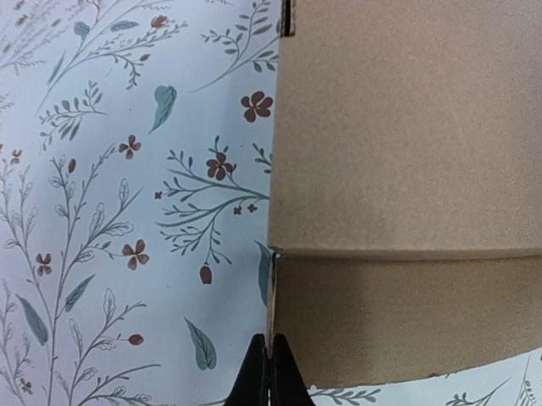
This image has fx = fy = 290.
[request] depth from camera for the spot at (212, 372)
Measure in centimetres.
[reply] Around 11.5 cm.
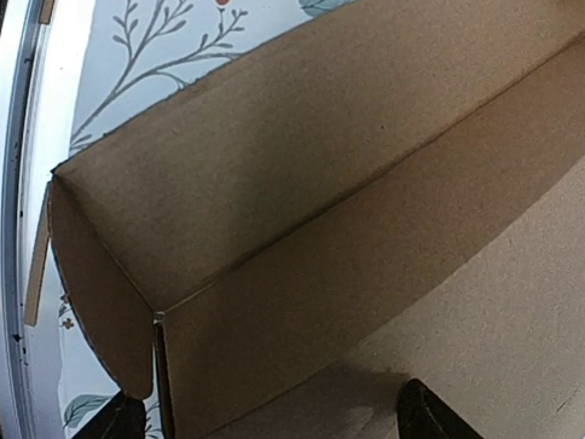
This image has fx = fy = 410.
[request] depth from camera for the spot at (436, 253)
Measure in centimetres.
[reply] Around 9.7 cm.
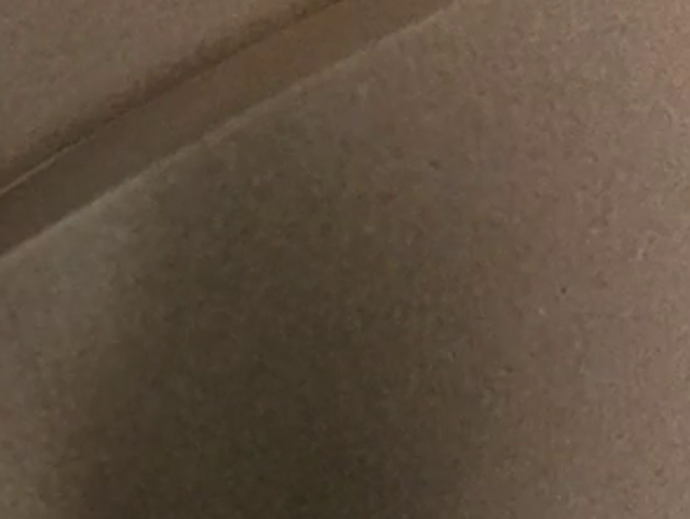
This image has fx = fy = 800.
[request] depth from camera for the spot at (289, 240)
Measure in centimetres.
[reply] Around 7.4 cm.
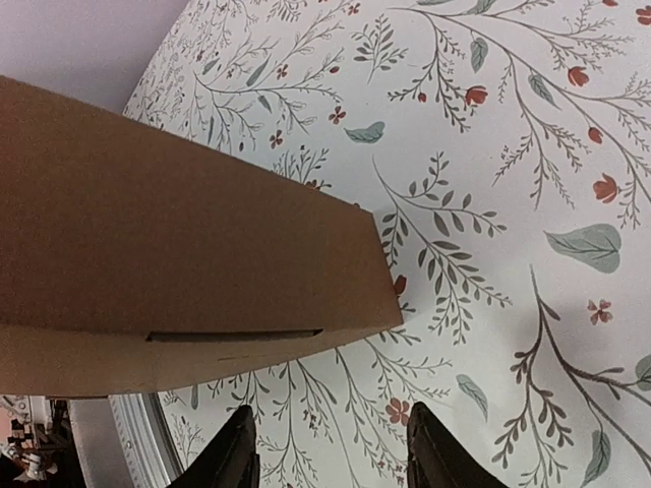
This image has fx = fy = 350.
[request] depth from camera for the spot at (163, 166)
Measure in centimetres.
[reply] Around 8.5 cm.
